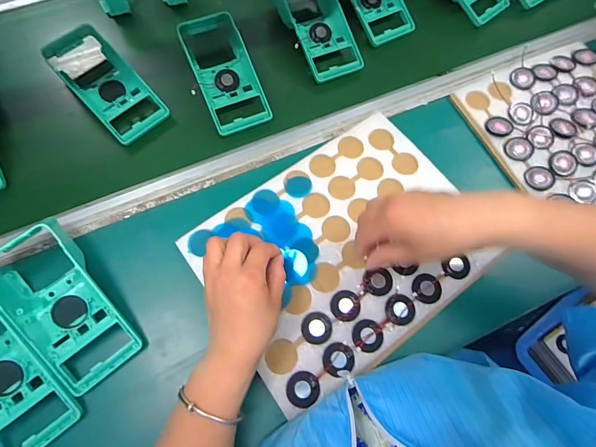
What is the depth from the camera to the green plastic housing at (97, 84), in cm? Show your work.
Edges: (61, 36), (149, 130)
Actual size across the view ≈ 17.9 cm
Size in the image = √((149 − 61)² + (130 − 36)²) = 129 px
Focal length ≈ 340 px
Depth = focal length × actual size ÷ size in the image = 340 × 17.9 ÷ 129 = 47.2 cm
